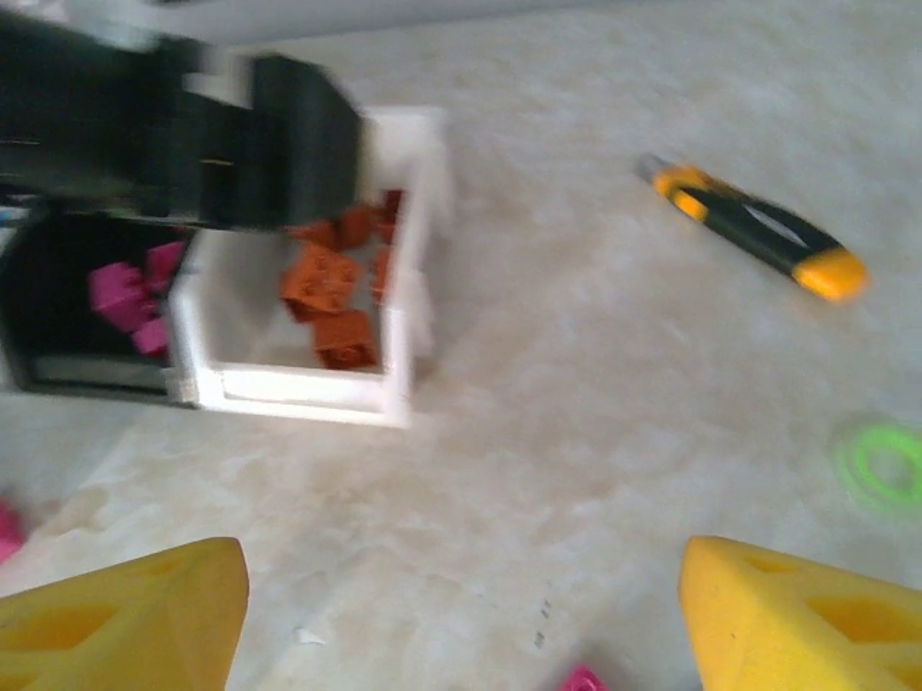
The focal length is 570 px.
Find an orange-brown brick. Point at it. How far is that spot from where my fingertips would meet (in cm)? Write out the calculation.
Where the fingertips would meet: pixel (465, 565), depth ≈ 9.3 cm
Orange-brown brick: pixel (343, 339), depth ≈ 31.6 cm
Ahead = object depth − fingertip depth = 31.6 − 9.3 = 22.3 cm
Right of the fingertips ≈ -6.6 cm
Down from the fingertips ≈ -4.2 cm
Total distance = √(ahead² + right² + down²) = √(22.3² + (-6.6)² + (-4.2)²) = 23.6 cm
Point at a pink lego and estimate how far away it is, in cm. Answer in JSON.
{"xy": [117, 284], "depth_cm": 35.3}
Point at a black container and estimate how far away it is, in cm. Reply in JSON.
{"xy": [62, 349], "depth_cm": 34.8}
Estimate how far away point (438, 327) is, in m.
0.35
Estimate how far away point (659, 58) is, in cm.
44.3
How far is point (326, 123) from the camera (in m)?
0.21
